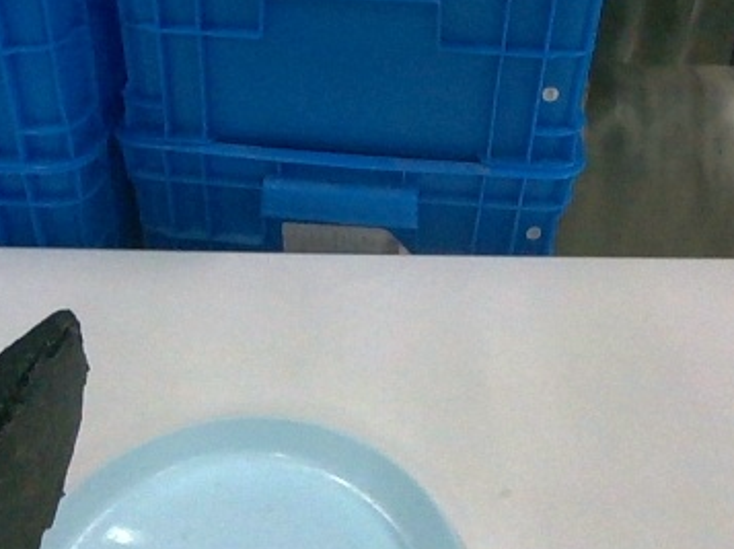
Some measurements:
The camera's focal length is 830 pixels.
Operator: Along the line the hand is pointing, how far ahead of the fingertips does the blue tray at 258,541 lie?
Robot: 14 cm
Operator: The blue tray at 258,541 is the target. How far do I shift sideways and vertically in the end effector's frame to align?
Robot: 5 cm to the left; 25 cm down
